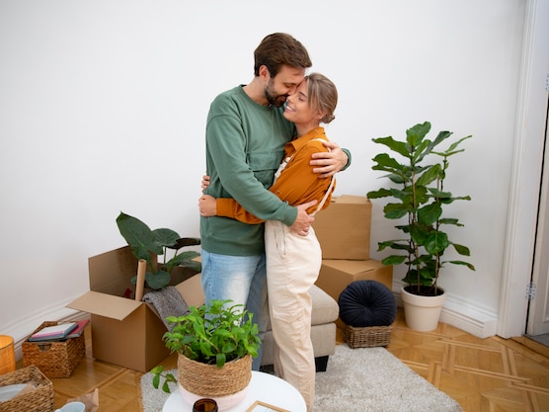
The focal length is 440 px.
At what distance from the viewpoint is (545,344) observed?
2730mm

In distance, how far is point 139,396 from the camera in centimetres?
209

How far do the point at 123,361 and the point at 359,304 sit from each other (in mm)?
1383

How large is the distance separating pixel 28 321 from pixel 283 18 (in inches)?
103

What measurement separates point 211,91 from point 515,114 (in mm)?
1988

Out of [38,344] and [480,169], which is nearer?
[38,344]

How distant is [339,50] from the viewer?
10.8 ft

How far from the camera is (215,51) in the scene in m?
3.12

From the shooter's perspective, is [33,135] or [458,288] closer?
[33,135]

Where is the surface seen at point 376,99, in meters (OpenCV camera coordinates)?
(0.77, -0.80, 3.32)

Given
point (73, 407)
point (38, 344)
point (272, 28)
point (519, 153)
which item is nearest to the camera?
point (73, 407)

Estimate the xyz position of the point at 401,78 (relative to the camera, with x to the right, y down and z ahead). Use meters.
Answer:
(0.93, -0.93, 3.24)

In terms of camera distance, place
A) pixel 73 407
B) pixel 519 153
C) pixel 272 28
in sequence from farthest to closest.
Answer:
pixel 272 28 > pixel 519 153 > pixel 73 407

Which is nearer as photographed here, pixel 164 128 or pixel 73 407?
pixel 73 407

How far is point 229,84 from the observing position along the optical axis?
320cm

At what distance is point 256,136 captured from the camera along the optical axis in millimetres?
1530

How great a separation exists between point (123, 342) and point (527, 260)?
97.0 inches

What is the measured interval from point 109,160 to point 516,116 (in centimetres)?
258

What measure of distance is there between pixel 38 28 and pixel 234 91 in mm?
1633

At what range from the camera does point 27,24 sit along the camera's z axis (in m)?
2.39

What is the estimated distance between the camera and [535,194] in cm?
273

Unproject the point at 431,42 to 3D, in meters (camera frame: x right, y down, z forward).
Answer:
(1.09, -1.14, 3.11)

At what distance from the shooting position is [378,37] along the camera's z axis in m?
3.25
